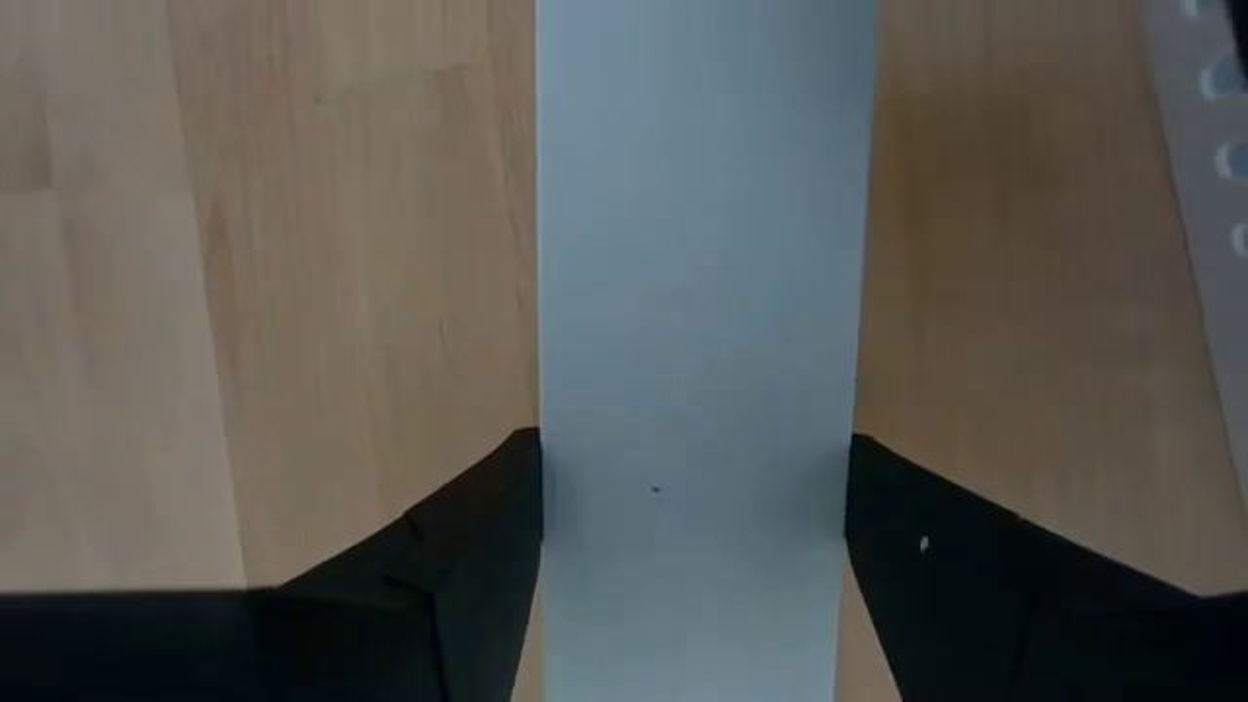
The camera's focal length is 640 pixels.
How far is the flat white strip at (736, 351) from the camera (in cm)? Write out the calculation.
True span ≈ 5.0 cm
Endpoints: (539, 351), (857, 351)
Apparent span = 857 - 539 = 318 px
Depth = focal length · true span / apparent span = 640 · 5.0 / 318 = 10.1 cm
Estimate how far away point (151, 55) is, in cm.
17.4
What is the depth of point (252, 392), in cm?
17.1
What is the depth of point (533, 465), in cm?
9.3
